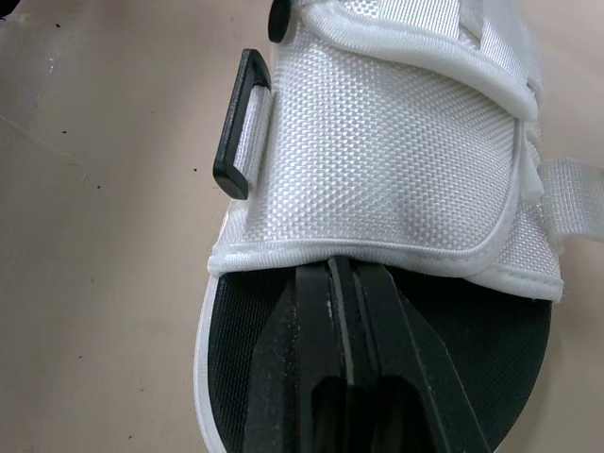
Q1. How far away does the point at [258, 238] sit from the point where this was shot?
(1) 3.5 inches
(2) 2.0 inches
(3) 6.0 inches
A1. 1

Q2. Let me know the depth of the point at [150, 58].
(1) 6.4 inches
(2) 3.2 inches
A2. 1

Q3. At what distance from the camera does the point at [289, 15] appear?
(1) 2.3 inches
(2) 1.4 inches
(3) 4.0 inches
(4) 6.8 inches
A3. 3

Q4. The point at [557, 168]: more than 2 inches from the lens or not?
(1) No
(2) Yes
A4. 2

